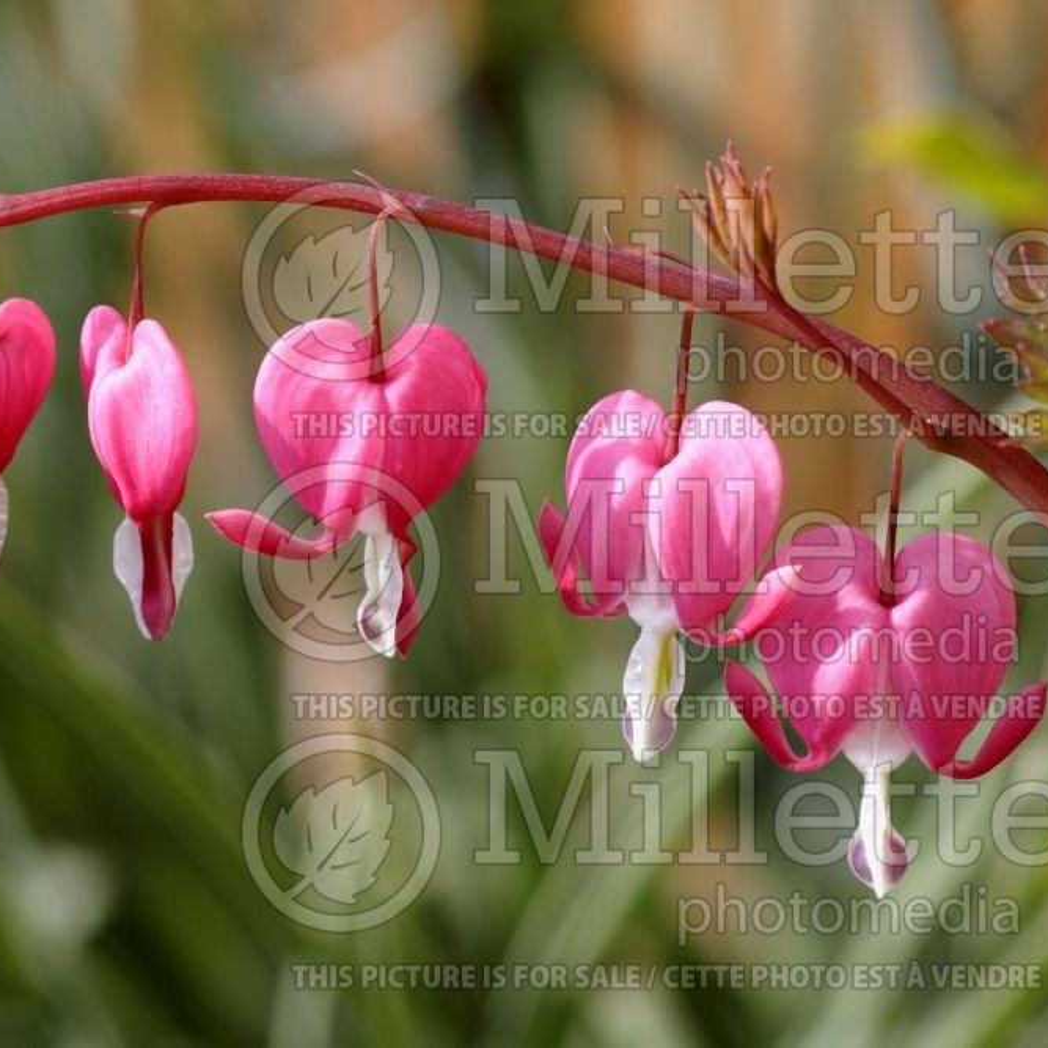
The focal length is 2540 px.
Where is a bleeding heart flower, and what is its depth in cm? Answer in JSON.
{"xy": [885, 668], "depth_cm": 19.7}
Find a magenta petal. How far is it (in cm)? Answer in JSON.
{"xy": [951, 640], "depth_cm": 19.7}
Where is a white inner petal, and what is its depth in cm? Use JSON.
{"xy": [652, 688], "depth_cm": 20.1}
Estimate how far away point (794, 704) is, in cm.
20.0
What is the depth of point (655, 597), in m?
0.20
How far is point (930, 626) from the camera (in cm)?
19.7
